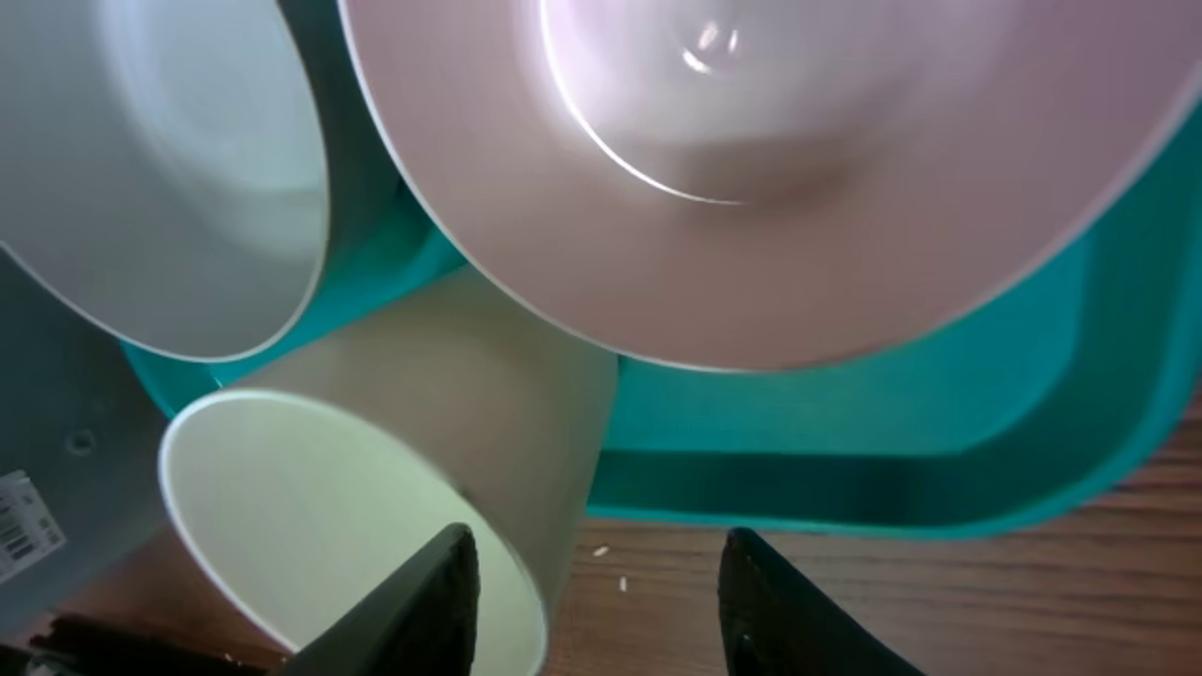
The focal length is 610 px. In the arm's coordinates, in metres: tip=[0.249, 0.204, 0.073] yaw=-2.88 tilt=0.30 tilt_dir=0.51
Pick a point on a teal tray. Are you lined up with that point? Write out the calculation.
Teal tray: at (949, 438)
Spot straight below the gripper: (680, 333)
Offset right in the picture ≈ 0.069 m
Offset up in the picture ≈ -0.020 m
Picture right, in the arm's axes = (cos(yaw), sin(yaw)) = (cos(-2.88), sin(-2.88)) = (-0.966, -0.259)
Picture up, in the arm's axes = (-sin(yaw), cos(yaw)) = (0.259, -0.966)
Move = offset right · picture right + offset up · picture up = 0.069 · (-0.966, -0.259) + (-0.020) · (0.259, -0.966) = (-0.072, 0.001) m
New position = tip + move = (0.249, 0.204) + (-0.072, 0.001) = (0.177, 0.205) m
Length of the move = √((-0.072)² + 0.001²) = 0.072 m
Lined up (within 0.02 m)? 0.072 ≥ 0.02, so no
